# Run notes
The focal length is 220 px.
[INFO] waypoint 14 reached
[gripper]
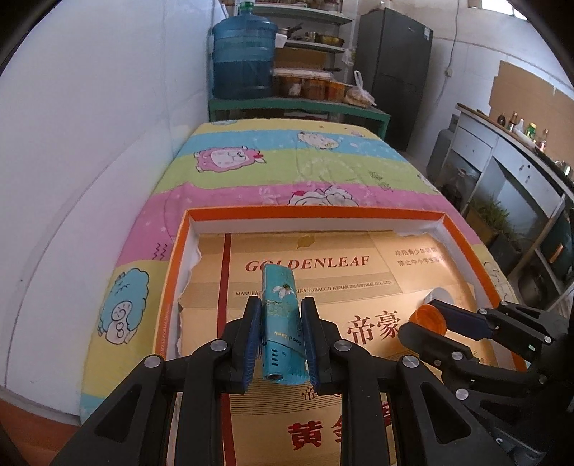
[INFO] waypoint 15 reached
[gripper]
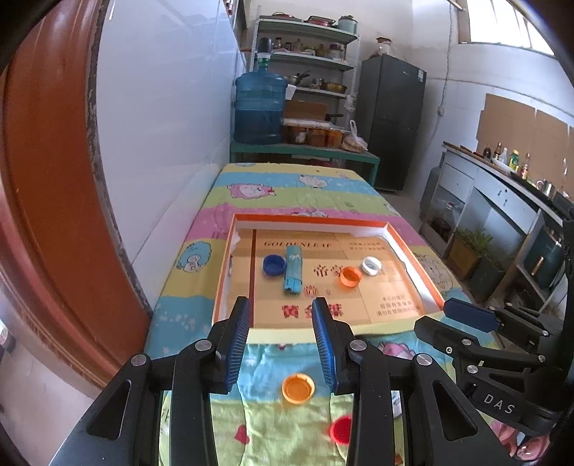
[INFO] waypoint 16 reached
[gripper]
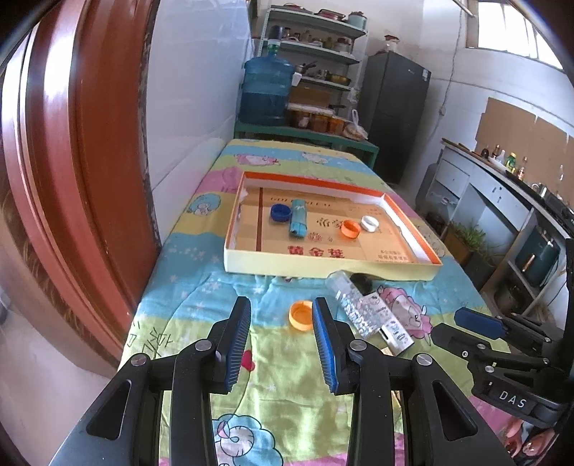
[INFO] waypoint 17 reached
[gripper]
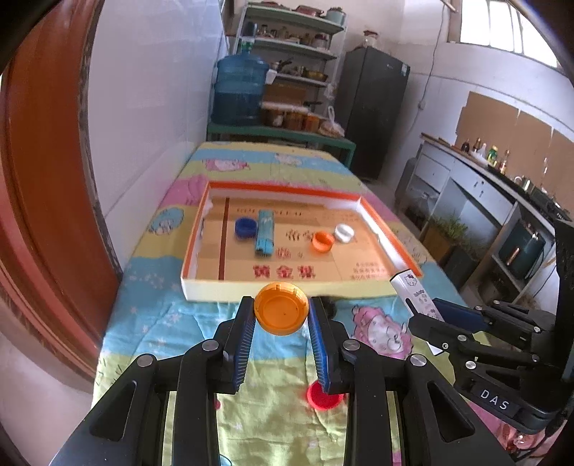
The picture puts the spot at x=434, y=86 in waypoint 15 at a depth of 148 centimetres.
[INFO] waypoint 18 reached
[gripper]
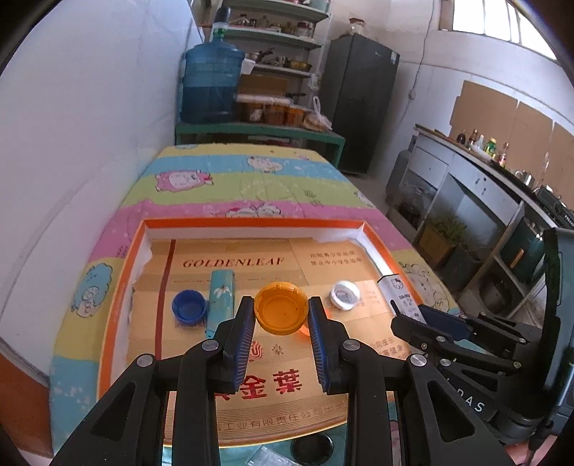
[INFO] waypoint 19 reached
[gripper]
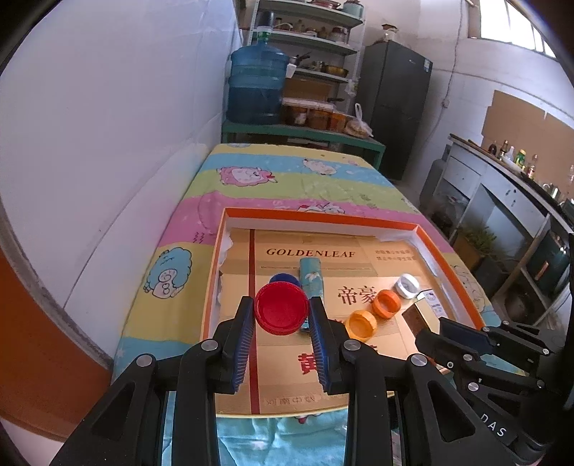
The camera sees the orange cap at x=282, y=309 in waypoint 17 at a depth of 12 centimetres.
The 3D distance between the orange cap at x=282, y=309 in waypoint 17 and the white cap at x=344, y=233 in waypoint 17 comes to 24 centimetres.
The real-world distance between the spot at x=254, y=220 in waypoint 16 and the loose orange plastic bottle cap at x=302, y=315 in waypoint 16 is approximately 16 centimetres.
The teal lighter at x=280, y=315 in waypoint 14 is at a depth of 12 centimetres.
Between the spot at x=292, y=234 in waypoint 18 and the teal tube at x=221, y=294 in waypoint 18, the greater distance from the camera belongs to the spot at x=292, y=234 in waypoint 18.
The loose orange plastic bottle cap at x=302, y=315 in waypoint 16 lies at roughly 21 centimetres from the camera.
